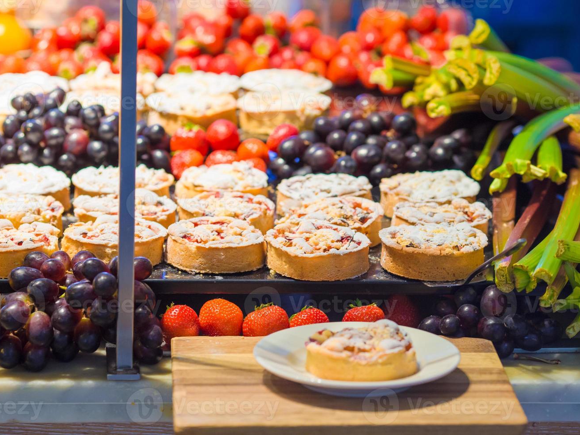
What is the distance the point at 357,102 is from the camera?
12.2 feet

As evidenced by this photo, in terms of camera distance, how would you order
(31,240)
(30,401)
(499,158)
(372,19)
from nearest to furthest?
(30,401) < (31,240) < (499,158) < (372,19)

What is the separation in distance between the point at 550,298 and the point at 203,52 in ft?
8.95

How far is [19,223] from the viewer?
2563mm

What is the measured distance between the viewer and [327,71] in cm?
418

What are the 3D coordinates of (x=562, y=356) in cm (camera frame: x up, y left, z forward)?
(-40, -79, 221)

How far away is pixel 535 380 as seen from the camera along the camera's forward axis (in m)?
2.06

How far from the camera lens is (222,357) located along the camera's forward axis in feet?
6.05

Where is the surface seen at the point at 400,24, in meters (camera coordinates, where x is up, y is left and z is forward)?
(1.08, -0.62, 4.26)

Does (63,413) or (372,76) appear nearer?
(63,413)

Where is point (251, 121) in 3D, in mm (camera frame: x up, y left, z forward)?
(452, 180, 3604)

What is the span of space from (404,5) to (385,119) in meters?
1.48

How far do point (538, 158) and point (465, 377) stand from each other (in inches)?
53.6

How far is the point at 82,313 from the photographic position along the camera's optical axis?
6.93 feet

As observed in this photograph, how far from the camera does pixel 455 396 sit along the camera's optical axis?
66.2 inches

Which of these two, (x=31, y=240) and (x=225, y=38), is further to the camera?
(x=225, y=38)

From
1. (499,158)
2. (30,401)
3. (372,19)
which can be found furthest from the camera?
(372,19)

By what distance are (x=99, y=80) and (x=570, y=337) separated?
256 cm

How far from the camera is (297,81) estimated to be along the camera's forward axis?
3943 millimetres

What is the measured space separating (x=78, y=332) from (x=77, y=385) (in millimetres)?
140

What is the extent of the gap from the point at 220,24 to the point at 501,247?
2.38 metres

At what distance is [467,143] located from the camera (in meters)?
3.29
